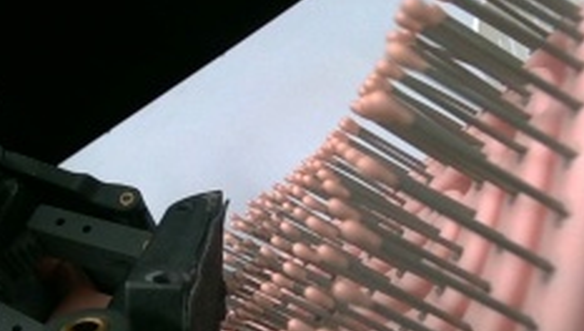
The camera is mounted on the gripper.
Q1. Is the gap between the camera and the point at [334, 71] smaller than 18 centimeters? Reply YES or NO.
A1. NO

Q2. What's the depth to the point at [13, 324] (centimeters)?
A2. 15.4 centimeters

Q3. What's the z-distance of the point at [229, 211] from the camera (centimeters)?
A3. 33.9 centimeters

Q4. What distance separates the point at [149, 94] from the camera (centimeters)?
A4. 103.8 centimeters

Q5. At what distance from the camera does the point at [319, 134] appear (centimeters)?
A5. 35.7 centimeters

Q6. how far is it the point at [221, 86] to the point at [286, 76]
Give it in centimeters.
A6. 6.1 centimeters

Q7. Tell me how far into the scene the point at [221, 86] sits, measured from the camera. Give it in centimeters.
A7. 45.3 centimeters

Q8. Quick sanity check: the point at [286, 76] more than 30 centimeters out from the camera? Reply YES or NO.
A8. YES

